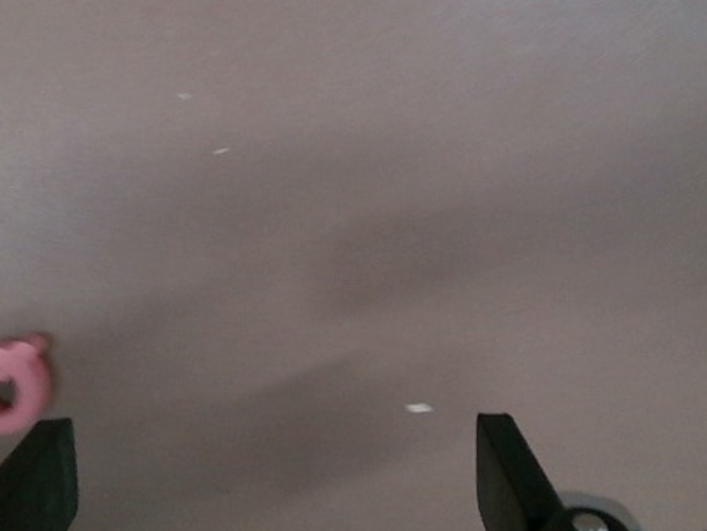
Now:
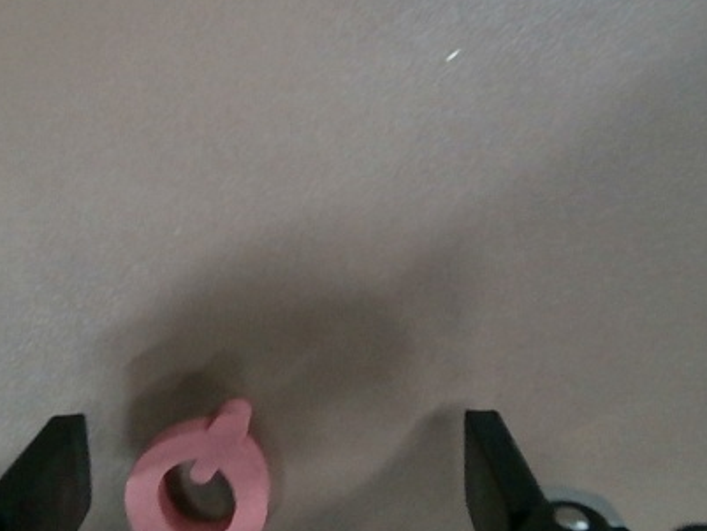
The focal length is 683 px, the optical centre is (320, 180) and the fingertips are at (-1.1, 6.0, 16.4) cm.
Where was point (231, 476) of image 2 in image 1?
[19, 381]
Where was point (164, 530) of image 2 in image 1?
out of view
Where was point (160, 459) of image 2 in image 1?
out of view
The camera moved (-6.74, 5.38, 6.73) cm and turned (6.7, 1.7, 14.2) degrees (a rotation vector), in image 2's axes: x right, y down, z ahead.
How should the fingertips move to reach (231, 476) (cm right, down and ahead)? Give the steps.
In image 1: (19, 381)
Lens distortion: small
With the camera's turn undone = (19, 381) rotated by (-6.7, -1.7, -14.2) degrees = (52, 550)
Parallax in x = 52 − 231 = -179 px
Pixels from centre = 52 − 320 = -268 px
Depth = (focal length × move right − pixels from centre × move ahead) ÷ parallax = (683 × (-6.74) − (-268) × 6.73) ÷ (-179) = (-4603.42 − (-1803.64)) ÷ (-179) = -2799.78 ÷ (-179) = 15.6 cm
Right of the camera = (x − centre x) × depth ÷ focal length = (231 − 320) × 15.6 ÷ 683 = -2.0 cm
Down from the camera = (y − centre y) × depth ÷ focal length = (476 − 180) × 15.6 ÷ 683 = 6.8 cm
Offset = (right, down, depth) − fingertips = (-2.0, 6.8, 15.6) − (-1.1, 6.0, 16.4) = (-0.9, 0.8, -0.8) cm
Between the fingers? yes
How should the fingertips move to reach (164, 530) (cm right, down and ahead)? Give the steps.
In image 1: out of view, so can't triangulate
Depth ≈ 15.3 cm
Right of the camera = (x − centre x) × depth ÷ focal length = (164 − 320) × 15.3 ÷ 683 = -3.5 cm
Down from the camera = (y − centre y) × depth ÷ focal length = (530 − 180) × 15.3 ÷ 683 = 7.8 cm
Offset = (right, down, depth) − fingertips = (-3.5, 7.8, 15.3) − (-1.1, 6.0, 16.4) = (-2.4, 1.8, -1.1) cm
Between the fingers? maybe
